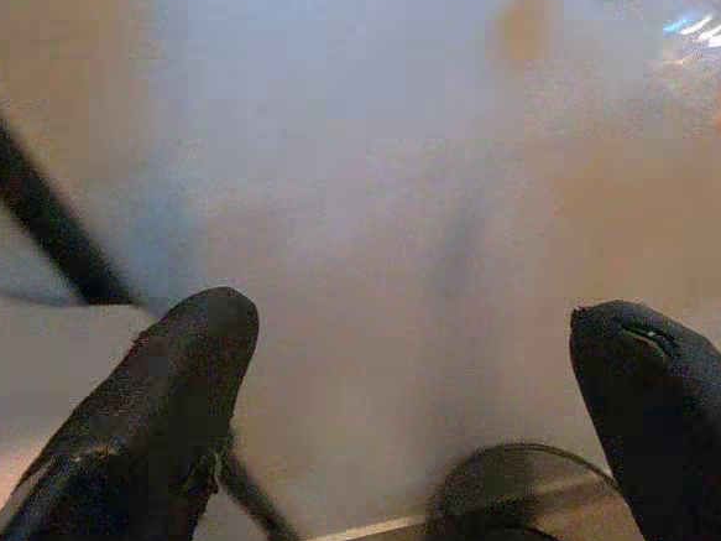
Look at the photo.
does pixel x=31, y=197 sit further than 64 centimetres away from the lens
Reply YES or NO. NO
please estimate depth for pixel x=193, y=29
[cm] Around 27.4 centimetres
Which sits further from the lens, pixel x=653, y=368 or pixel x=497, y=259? Pixel x=497, y=259
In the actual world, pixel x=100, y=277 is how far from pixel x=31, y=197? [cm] Around 7.1 centimetres
